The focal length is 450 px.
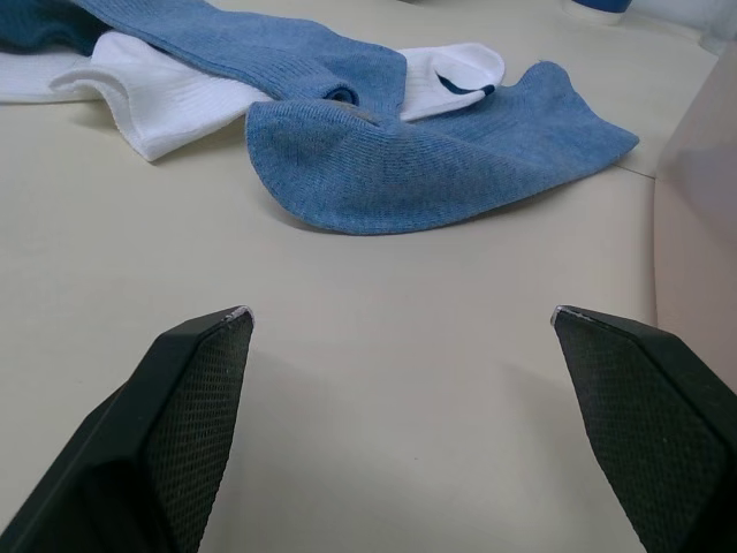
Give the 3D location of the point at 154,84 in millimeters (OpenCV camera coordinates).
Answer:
(-92, -81, 191)

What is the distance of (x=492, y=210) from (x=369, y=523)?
0.131 meters

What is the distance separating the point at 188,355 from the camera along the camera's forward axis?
7.0cm

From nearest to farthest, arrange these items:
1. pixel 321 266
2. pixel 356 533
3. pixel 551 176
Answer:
1. pixel 356 533
2. pixel 321 266
3. pixel 551 176

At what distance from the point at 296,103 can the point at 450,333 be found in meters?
0.090

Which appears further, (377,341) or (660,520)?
(377,341)

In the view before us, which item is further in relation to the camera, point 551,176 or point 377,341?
point 551,176

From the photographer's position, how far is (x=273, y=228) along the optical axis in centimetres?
15.7

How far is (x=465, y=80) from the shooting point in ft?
0.839

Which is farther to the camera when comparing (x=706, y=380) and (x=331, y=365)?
(x=331, y=365)

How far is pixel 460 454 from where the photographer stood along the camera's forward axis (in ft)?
0.356

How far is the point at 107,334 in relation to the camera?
11.6 cm

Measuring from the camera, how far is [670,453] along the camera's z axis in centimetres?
6.5

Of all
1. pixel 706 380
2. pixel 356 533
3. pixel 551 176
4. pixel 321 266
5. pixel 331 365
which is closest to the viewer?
pixel 706 380

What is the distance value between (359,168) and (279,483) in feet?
0.327

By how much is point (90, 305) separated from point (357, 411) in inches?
3.09

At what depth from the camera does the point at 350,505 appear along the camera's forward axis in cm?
9.7

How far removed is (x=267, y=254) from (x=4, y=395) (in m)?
0.076

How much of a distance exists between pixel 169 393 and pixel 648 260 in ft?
0.596

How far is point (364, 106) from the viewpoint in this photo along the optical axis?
21.2 centimetres

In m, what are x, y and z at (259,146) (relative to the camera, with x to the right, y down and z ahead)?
(-0.036, -0.042, 0.147)

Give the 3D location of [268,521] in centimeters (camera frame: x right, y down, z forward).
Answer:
(-2.0, 4.9, 9.0)

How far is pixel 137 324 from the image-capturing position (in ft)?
0.393
